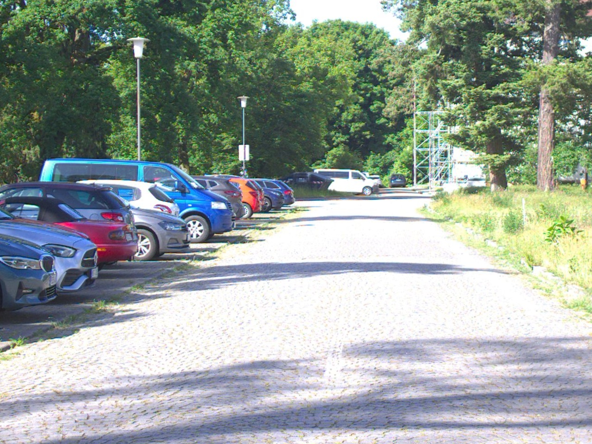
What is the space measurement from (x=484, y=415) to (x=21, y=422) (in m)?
3.00

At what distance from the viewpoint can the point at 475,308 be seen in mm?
18395

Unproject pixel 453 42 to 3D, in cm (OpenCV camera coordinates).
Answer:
(783, -885, 7869)

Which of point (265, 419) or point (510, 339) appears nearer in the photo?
point (265, 419)

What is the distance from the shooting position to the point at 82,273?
64.0ft

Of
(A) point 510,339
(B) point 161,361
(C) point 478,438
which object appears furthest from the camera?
(A) point 510,339

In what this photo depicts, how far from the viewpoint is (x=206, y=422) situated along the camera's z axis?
10.0m

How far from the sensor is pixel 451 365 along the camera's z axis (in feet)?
42.7

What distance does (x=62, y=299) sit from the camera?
1772 cm

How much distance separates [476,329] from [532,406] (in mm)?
5232

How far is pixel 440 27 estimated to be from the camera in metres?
75.4

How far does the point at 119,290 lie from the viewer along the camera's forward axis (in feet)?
72.9

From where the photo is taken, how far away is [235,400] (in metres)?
10.9

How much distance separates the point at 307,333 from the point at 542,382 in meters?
3.89

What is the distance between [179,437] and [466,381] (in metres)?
3.13

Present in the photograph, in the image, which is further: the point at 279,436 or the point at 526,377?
the point at 526,377

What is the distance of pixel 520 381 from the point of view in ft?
39.2

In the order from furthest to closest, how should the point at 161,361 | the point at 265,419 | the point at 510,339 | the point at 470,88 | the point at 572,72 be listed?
the point at 470,88 → the point at 572,72 → the point at 510,339 → the point at 161,361 → the point at 265,419

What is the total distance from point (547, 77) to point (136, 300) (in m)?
56.1

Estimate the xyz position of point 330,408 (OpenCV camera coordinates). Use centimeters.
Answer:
(23, 123, 1056)

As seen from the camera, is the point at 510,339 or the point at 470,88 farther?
the point at 470,88

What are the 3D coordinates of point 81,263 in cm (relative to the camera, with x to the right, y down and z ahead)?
(-264, 50, 1950)

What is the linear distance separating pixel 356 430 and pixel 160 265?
19.0 meters
